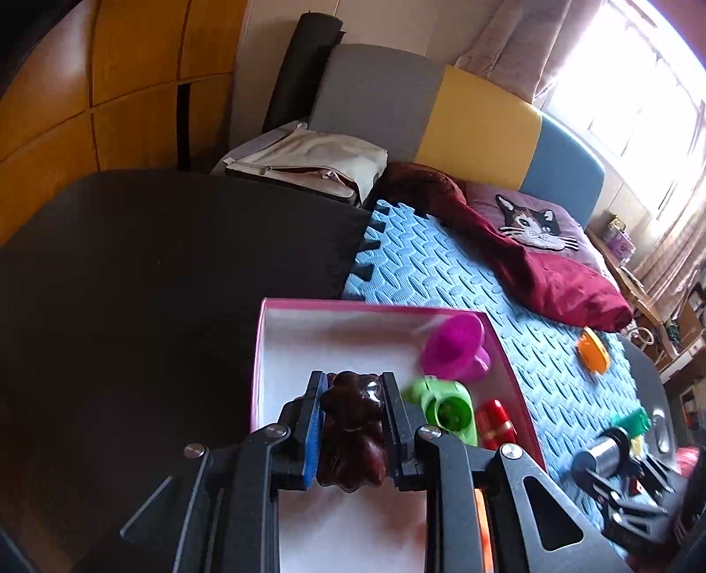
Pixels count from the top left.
<question>How far does the red cylinder near (496, 423) lie from the point of view of this shot, in inches? Tell me briefly.</question>
<answer>Relative to the camera, the red cylinder near (496, 423) sits at a depth of 6.3in.</answer>
<question>How far does the green toy near (443, 407) lie from the point of view of this shot, in inches? Tell me briefly.</question>
<answer>Relative to the camera, the green toy near (443, 407) sits at a depth of 5.8in.</answer>
<question>How far does the dark brown figurine near (351, 433) lie from the point of view of this shot, in inches? Tell me briefly.</question>
<answer>Relative to the camera, the dark brown figurine near (351, 433) sits at a depth of 3.7in.</answer>
<question>How far does the surface at (253, 248) lie from the point of view of this shot, in inches? Tell me briefly.</question>
<answer>Relative to the camera, the surface at (253, 248) sits at a depth of 10.6in.</answer>
<question>How far does the pink tray near (370, 307) lie from the point of view of this shot, in inches? Tell me briefly.</question>
<answer>Relative to the camera, the pink tray near (370, 307) sits at a depth of 7.6in.</answer>
